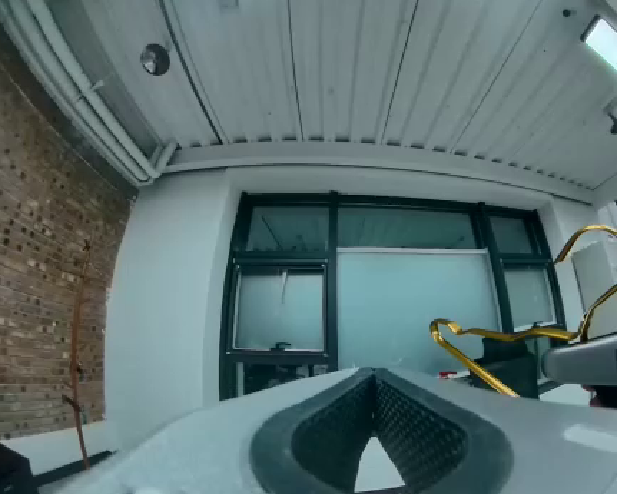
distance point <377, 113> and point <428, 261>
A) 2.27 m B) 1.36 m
B
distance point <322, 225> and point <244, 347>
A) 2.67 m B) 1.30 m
B
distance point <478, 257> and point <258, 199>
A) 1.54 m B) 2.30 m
B
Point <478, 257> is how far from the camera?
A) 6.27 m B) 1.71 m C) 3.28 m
B
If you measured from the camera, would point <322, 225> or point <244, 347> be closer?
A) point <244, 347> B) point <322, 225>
A
